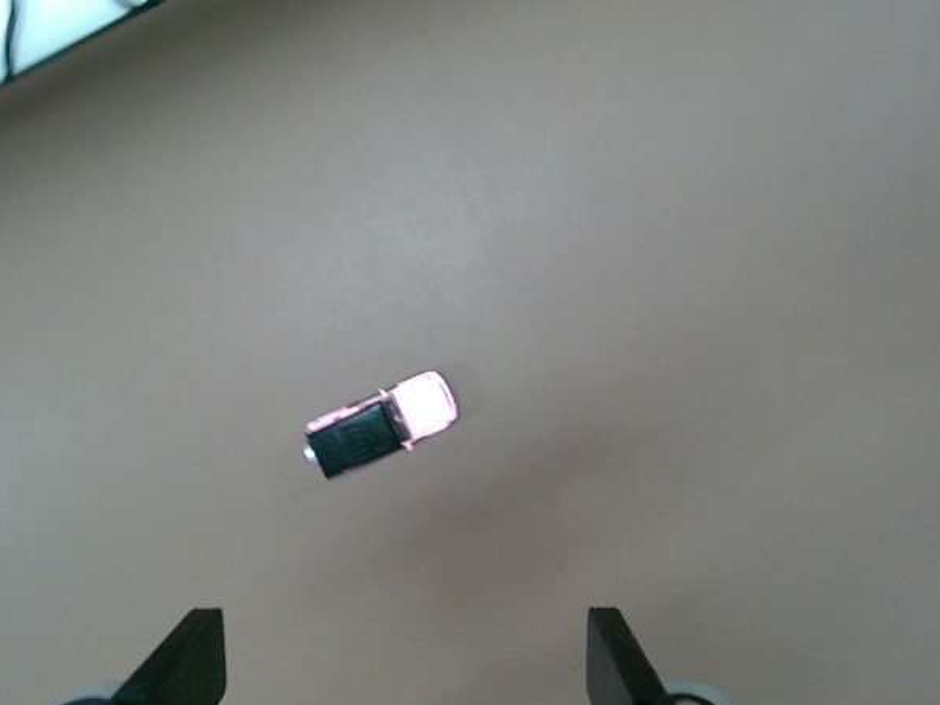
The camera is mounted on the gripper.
For the fingertips to be even with the pink jeep toy at [381, 427], the arm must advance 0.34 m.
The off-center distance of the pink jeep toy at [381, 427] from the gripper centerline is 0.04 m left.
